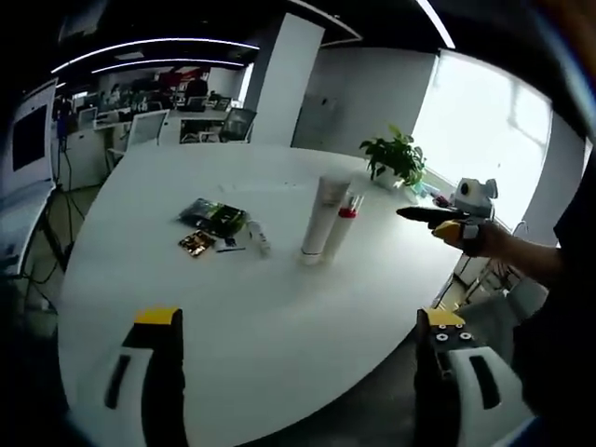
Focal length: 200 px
**3 cm wide hole, the white tube at x=331, y=190 pass or not
A. Yes
B. No**
B

**Need to know the nearer one: the potted plant or the white tube at x=331, y=190.
A. the potted plant
B. the white tube**
B

